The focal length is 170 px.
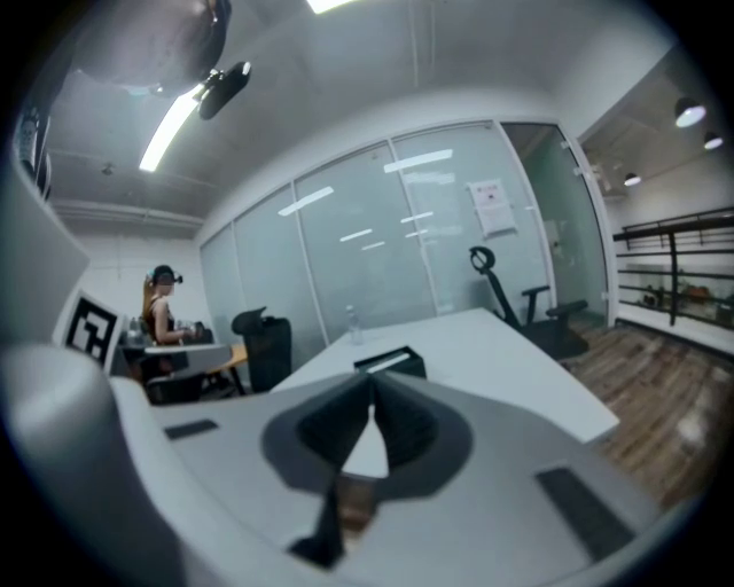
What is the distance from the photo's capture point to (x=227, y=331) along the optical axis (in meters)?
2.176

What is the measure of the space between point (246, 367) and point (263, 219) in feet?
6.886

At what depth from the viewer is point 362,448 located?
291 mm

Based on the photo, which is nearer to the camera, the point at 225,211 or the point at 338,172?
the point at 338,172

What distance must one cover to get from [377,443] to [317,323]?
1.493 meters

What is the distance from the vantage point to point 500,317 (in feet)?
3.474

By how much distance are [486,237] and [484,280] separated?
1.145 ft

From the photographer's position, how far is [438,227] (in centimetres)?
131.6

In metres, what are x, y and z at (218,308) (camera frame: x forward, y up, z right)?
(2.198, -0.309, -2.424)

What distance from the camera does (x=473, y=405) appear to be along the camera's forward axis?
6.5 centimetres

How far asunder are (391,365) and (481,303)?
1.172 metres

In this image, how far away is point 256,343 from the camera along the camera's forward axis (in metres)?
0.993

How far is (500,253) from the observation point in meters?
1.205

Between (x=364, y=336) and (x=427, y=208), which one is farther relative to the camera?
(x=427, y=208)

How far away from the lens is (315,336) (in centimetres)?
170.5

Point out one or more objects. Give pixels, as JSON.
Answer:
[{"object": "person", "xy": [161, 310]}]

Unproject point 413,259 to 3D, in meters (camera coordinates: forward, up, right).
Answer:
(1.390, 0.247, 0.347)
